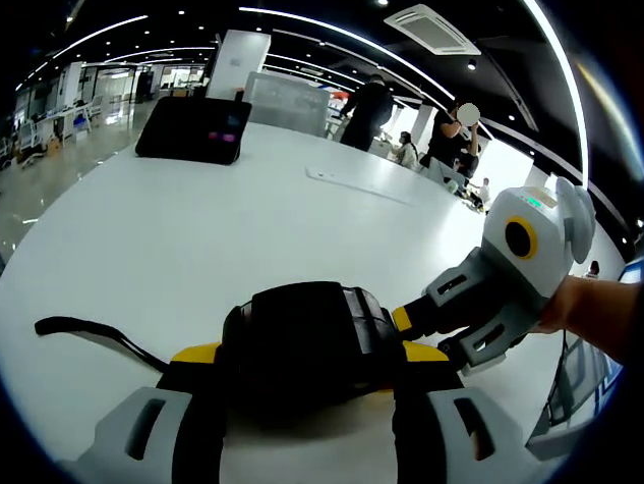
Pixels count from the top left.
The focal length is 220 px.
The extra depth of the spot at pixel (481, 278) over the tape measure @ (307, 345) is 56mm.
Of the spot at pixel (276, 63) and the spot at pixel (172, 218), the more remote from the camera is the spot at pixel (276, 63).
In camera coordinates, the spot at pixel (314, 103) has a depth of 964mm.
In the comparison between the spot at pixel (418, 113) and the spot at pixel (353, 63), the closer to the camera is the spot at pixel (353, 63).
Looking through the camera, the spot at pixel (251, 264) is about 198mm away.
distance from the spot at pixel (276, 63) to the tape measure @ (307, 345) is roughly 6949mm
